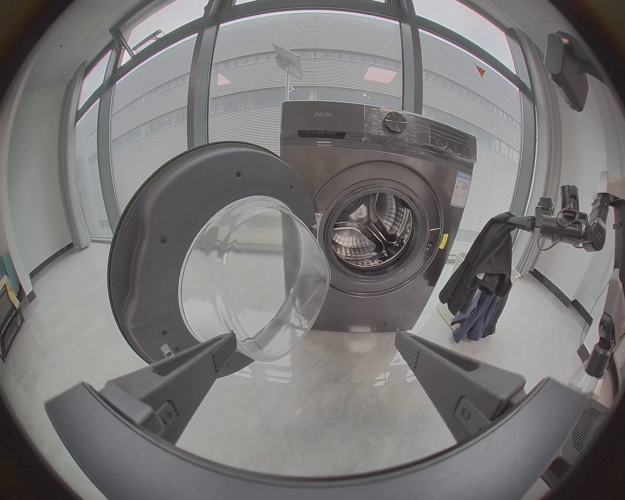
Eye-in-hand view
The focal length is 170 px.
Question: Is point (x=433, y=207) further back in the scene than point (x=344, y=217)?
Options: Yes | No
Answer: No

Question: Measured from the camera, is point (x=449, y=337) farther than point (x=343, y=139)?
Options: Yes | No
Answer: Yes

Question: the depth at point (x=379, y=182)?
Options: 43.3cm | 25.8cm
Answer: 43.3cm

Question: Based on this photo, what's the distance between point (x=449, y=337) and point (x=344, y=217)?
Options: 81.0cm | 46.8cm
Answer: 81.0cm

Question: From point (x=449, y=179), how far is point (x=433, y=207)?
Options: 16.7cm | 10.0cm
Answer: 10.0cm

